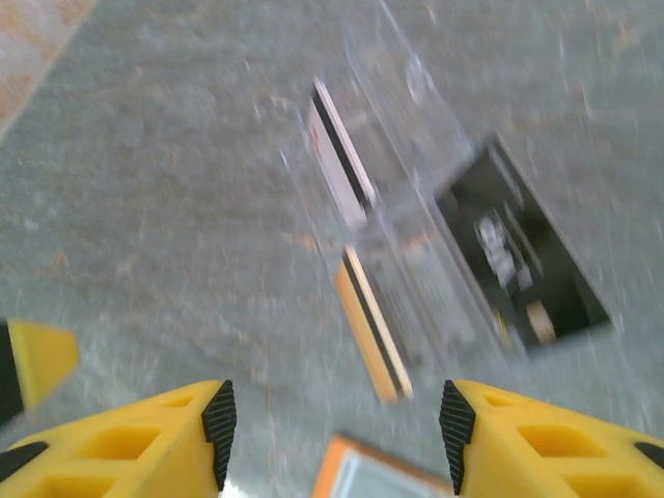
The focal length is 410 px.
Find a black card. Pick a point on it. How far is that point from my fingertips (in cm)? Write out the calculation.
Where the fingertips would meet: pixel (337, 398), depth ≈ 9.3 cm
Black card: pixel (535, 289), depth ≈ 16.1 cm
Ahead = object depth - fingertip depth = 16.1 - 9.3 = 6.8 cm
Right of the fingertips ≈ 7.9 cm
Down from the fingertips ≈ -1.8 cm
Straight-line distance = √(ahead² + right² + down²) = √(6.8² + 7.9² + (-1.8)²) = 10.6 cm
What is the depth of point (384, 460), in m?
0.242
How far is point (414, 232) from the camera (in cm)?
27.9
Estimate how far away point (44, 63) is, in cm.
44.8
